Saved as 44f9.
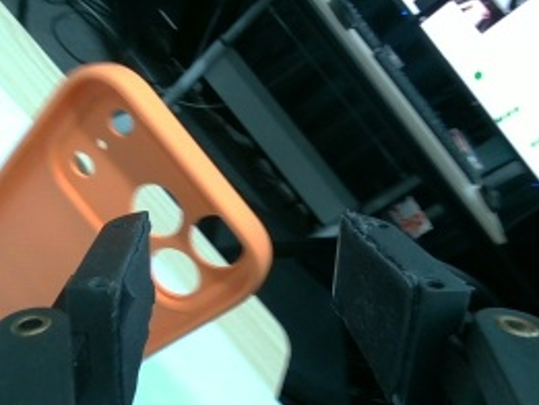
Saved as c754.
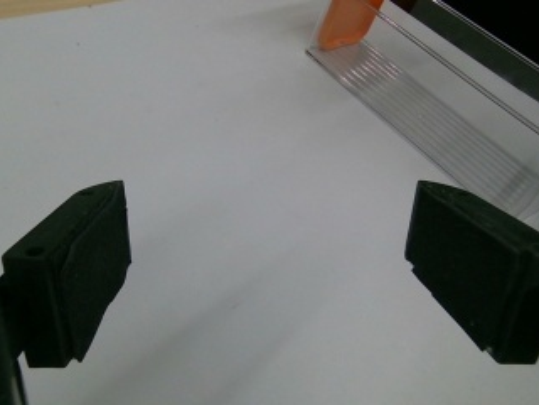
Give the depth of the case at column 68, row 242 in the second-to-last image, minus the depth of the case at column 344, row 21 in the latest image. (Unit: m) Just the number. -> -0.24
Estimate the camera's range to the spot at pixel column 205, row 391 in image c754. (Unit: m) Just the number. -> 0.18
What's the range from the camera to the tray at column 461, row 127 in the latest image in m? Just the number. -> 0.38
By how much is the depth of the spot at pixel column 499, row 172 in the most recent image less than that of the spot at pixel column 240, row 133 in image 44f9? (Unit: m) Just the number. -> 1.54
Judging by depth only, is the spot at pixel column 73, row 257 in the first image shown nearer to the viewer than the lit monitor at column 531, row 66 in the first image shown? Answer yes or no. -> yes
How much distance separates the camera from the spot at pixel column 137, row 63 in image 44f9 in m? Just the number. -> 1.74
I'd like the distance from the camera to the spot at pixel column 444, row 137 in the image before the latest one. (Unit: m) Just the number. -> 1.27
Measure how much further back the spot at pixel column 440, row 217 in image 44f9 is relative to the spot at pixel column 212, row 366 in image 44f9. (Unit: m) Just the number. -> 1.50
